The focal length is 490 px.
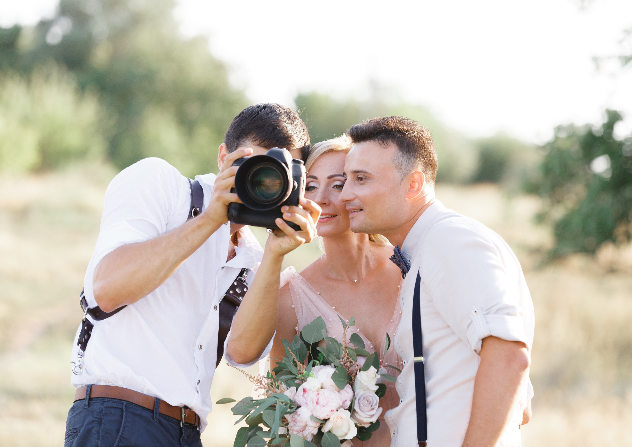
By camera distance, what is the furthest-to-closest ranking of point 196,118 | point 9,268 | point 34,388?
point 196,118
point 9,268
point 34,388

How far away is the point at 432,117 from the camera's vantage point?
5116 centimetres

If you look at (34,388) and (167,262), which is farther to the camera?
(34,388)

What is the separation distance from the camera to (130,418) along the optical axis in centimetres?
204

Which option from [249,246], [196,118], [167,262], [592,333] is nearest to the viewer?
[167,262]

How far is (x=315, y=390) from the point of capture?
7.39ft

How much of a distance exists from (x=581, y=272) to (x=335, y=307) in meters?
11.4

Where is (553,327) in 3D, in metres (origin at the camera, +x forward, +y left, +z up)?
(9.98, -4.82, -2.10)

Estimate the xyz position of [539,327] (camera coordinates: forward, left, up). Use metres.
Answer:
(10.23, -4.66, -2.17)

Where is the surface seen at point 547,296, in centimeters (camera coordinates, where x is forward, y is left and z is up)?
(1147, -541, -169)

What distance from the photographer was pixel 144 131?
31.4 meters

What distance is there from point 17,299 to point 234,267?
10.7 m

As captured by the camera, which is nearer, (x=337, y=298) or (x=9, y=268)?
(x=337, y=298)

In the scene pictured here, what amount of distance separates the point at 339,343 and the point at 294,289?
72cm

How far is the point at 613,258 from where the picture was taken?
1039 centimetres

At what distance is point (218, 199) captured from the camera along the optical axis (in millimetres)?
2035

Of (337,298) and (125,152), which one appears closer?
(337,298)

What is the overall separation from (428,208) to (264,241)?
49.3 ft

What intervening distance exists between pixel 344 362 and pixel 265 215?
0.86 m

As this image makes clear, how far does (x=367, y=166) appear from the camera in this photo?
261 cm

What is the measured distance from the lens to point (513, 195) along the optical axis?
40.6 feet

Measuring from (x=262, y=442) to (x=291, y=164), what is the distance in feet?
4.18

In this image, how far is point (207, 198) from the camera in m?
2.47
